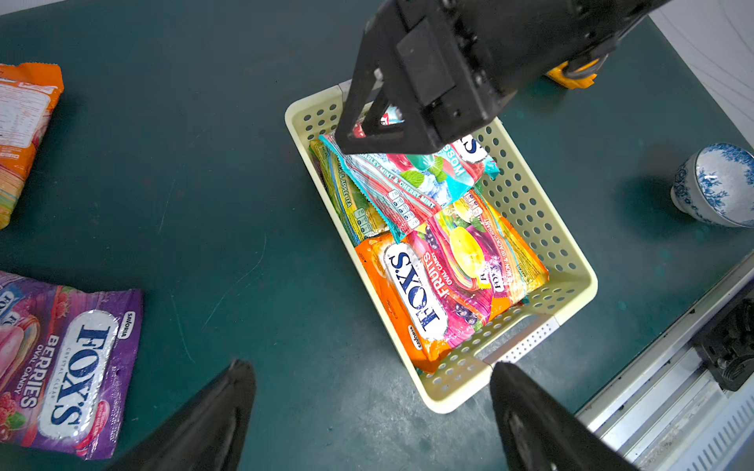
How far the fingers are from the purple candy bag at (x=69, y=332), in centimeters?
30.1 cm.
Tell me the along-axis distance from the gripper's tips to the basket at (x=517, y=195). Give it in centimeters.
22.4 cm.
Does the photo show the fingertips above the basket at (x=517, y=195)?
No.
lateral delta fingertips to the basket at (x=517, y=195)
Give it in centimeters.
16.5 cm to the right.
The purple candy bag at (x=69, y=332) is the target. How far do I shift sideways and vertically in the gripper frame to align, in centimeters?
26.6 cm to the left, then 9.3 cm down.
